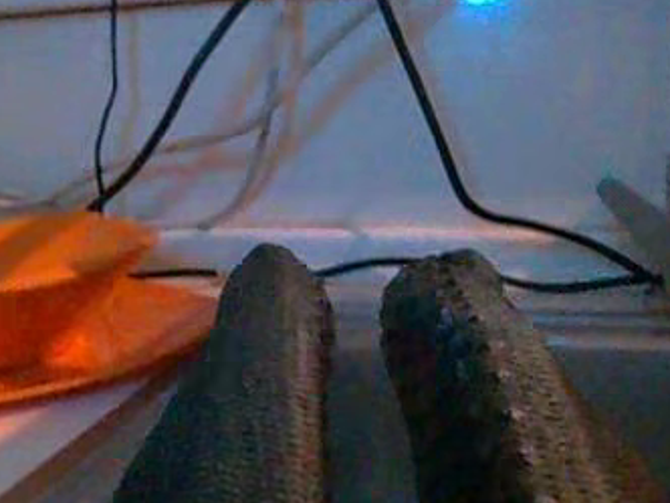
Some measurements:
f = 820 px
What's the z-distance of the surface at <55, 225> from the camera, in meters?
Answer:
~0.526 m
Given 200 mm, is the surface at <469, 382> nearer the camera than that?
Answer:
yep
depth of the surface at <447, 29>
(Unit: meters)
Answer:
~0.532 m
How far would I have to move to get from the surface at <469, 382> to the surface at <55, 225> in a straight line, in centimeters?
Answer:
~49.4 cm
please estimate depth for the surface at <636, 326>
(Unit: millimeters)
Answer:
~473 mm
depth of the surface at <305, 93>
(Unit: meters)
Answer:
~0.569 m
